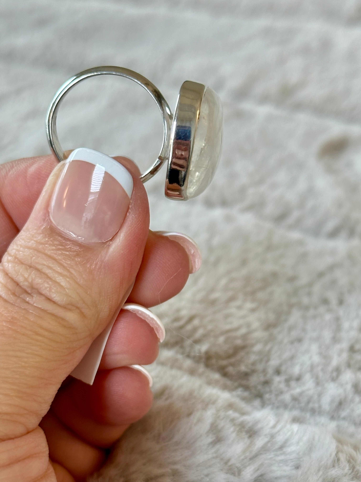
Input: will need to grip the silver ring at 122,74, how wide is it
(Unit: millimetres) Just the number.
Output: 21
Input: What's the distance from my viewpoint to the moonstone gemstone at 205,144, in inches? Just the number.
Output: 4.5
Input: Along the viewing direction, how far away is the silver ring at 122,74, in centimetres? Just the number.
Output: 11.9
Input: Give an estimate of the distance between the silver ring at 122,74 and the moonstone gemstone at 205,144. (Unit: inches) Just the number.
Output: 0.8
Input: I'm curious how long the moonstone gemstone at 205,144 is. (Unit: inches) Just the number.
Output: 0.7
